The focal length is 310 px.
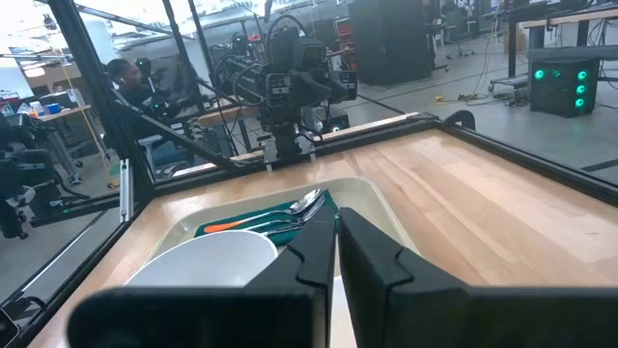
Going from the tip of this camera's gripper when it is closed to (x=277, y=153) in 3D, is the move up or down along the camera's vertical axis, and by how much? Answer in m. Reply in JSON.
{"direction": "up", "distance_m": 0.070}

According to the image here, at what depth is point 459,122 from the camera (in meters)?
0.750

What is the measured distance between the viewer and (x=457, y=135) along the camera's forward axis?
0.694 metres

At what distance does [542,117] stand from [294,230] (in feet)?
12.783

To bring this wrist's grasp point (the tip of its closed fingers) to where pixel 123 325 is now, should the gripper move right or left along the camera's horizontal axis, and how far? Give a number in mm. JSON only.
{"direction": "left", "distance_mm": 32}

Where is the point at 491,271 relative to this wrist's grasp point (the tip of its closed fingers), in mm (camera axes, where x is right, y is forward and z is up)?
(176, 210, -81)

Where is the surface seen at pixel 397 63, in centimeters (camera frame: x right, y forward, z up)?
(127.8, 454.2, 160.6)

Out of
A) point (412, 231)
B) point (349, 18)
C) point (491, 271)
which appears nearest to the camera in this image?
point (491, 271)

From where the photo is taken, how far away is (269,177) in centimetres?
72.9

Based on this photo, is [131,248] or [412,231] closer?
[412,231]

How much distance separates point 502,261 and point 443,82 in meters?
4.918

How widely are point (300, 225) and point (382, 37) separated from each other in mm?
4554

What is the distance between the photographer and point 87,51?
0.637m

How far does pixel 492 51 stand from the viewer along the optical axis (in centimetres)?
454.9

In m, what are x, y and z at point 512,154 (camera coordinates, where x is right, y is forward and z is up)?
(0.345, 0.529, 0.034)

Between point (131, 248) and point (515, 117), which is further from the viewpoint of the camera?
point (515, 117)

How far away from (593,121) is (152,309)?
4019 millimetres

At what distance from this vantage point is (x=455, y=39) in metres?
4.656

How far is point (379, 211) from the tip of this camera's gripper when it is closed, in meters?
0.374

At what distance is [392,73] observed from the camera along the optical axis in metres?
4.565

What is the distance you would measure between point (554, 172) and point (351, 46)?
14.310 ft

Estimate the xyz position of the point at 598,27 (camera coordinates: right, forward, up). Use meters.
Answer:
(2.960, 3.189, 1.499)

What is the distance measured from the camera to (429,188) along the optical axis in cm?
50.9

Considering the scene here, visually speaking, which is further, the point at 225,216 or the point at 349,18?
the point at 349,18

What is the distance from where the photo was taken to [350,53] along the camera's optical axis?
4437 mm

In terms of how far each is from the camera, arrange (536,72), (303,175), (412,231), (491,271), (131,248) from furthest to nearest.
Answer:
1. (536,72)
2. (303,175)
3. (131,248)
4. (412,231)
5. (491,271)

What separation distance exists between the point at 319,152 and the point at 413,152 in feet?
0.763
